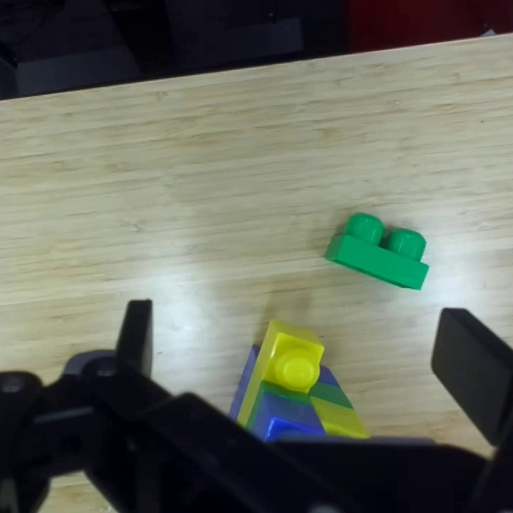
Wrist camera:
Would a ruler show the green block as wider than 20 cm? Write 1 for yes and 0 for no. Answer: 0
Estimate the real-world distance between the tabletop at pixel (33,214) and the green block at pixel (377,259). Answer: Looks like 26.2 cm.
I want to know how far the tabletop is from the camera. Answer: It's roughly 40.8 cm from the lens.
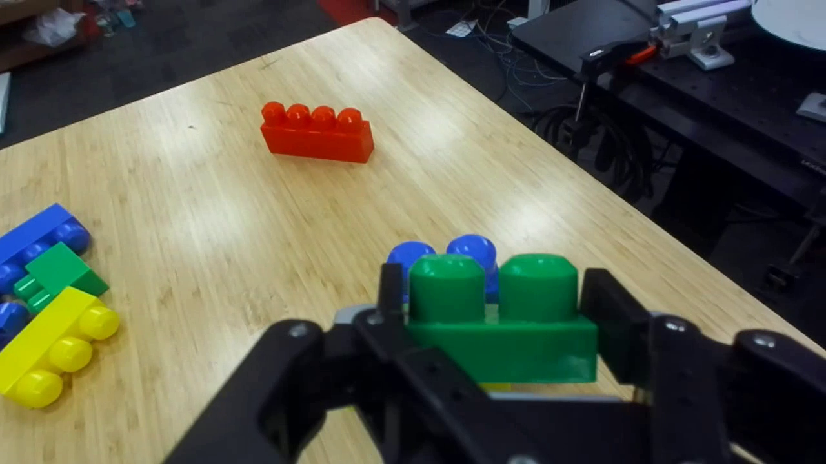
Estimate the real-world distance between the small bright green plastic brick at pixel (504,305) and the red plastic four-stud brick at pixel (316,129). Answer: Looks like 43.4 cm.
I want to know how far the red plastic four-stud brick at pixel (316,129) is from the camera. Answer: It's roughly 54.3 cm from the lens.
